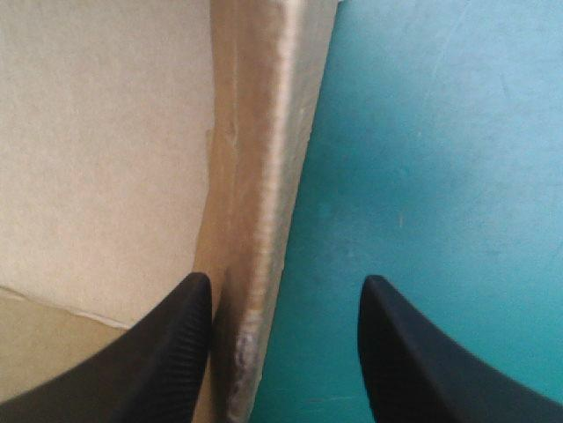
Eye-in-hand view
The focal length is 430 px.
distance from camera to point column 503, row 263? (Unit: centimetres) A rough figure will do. 17
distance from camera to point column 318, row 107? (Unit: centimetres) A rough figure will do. 17
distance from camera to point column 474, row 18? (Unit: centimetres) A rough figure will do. 15
